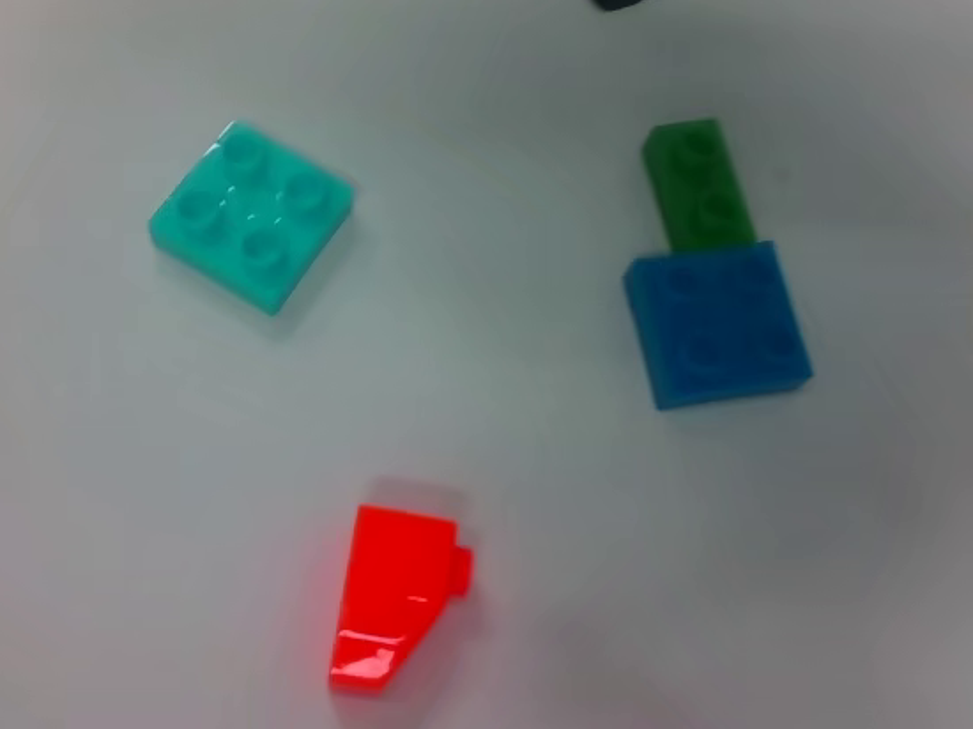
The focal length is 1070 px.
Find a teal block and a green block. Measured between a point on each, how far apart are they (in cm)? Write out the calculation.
Teal block: pixel (253, 214), depth ≈ 22.4 cm
Green block: pixel (697, 184), depth ≈ 23.5 cm
Difference across the image ≈ 9.6 cm
Depth difference = 23.5 − 22.4 = 1.1 cm
Distance = √(difference across the image² + depth difference²) = √(9.6² + 1.1²) = 9.7 cm
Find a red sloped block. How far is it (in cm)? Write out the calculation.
Pixel: (395, 595)
Edges: (388, 683), (419, 514)
Size in pixels = √((419 − 388)² + (683 − 514)²) = 172 px
Real size ≈ 3.0 cm
Distance = focal length × real size / size in pixels = 1070 × 3.0 / 172 = 18.7 cm
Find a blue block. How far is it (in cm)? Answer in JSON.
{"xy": [720, 322], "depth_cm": 22.4}
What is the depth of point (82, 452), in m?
0.212
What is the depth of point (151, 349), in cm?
22.1
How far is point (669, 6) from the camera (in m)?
0.265
